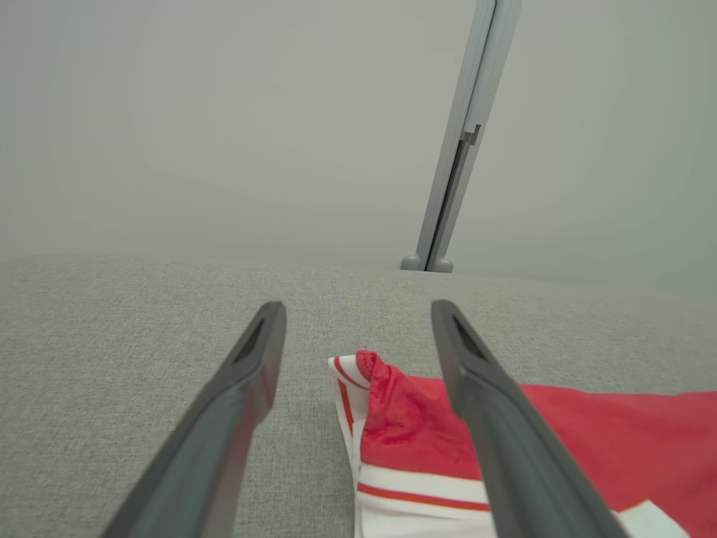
Report the depth value at point (324, 340). I need it in inches. No need to be exact. Return JSON.
Answer: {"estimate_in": 11}
Please tell me the depth of point (681, 228) as seen from the camera. I need it in inches. No need to be exact. Return JSON.
Answer: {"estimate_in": 31}
farther from camera: point (454, 228) than point (113, 405)? Return JSON.
Answer: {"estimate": true}
Depth ordering question: point (579, 161) in front of point (332, 282) relative to the camera? Return JSON.
Answer: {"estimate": false}
How far would I have to move to get from point (579, 161) to point (671, 226) in a straight line in inches? No need to be exact. Return JSON.
Answer: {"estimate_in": 12}
